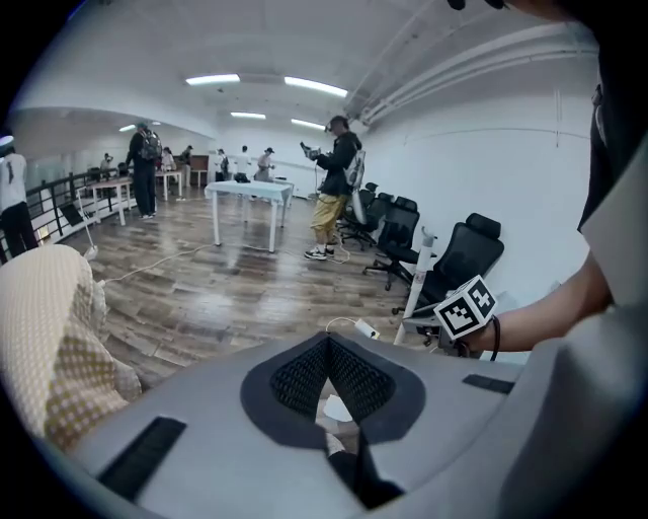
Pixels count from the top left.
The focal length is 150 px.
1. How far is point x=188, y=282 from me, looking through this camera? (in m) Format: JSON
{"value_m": 1.067}
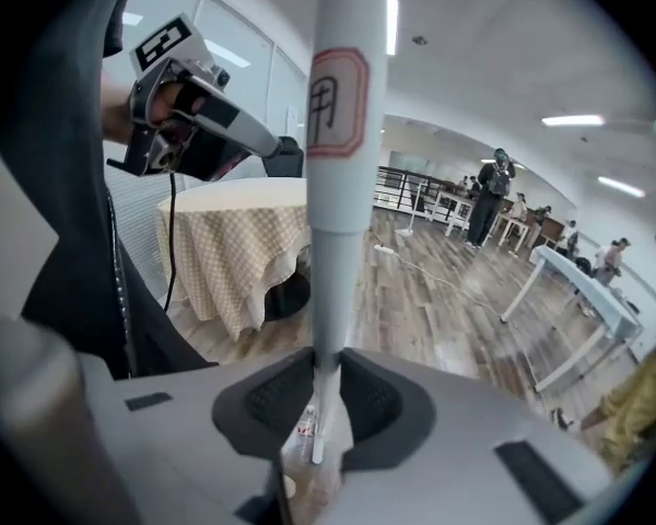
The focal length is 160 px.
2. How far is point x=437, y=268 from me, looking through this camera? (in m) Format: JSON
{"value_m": 1.683}
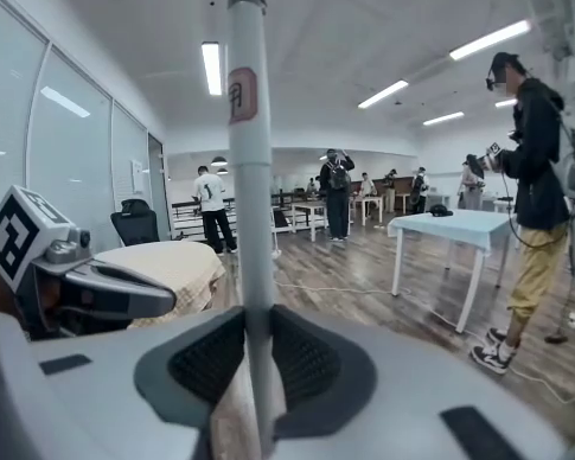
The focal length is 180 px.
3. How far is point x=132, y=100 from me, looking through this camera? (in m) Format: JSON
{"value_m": 1.550}
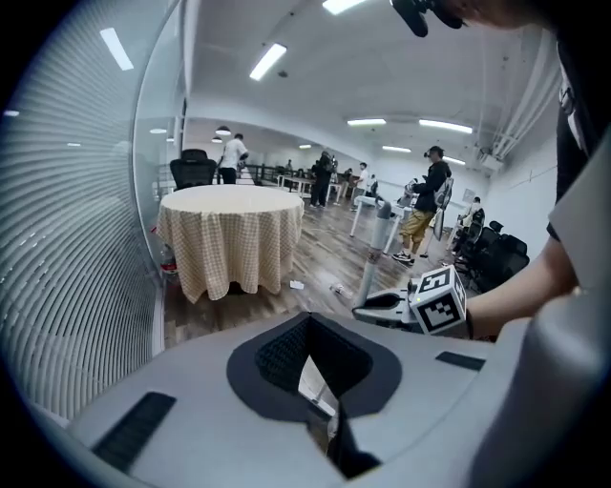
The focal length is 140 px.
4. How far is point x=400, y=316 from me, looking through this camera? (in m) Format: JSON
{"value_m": 0.200}
